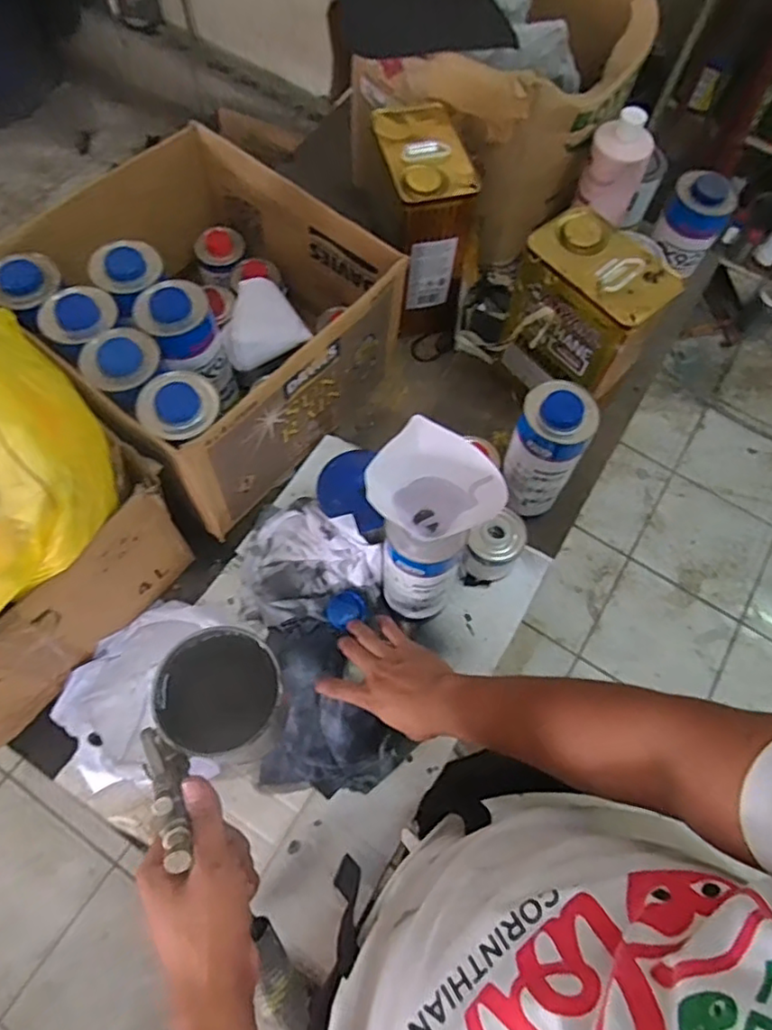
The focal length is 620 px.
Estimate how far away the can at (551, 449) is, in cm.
75.3
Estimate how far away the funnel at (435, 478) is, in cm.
57.7
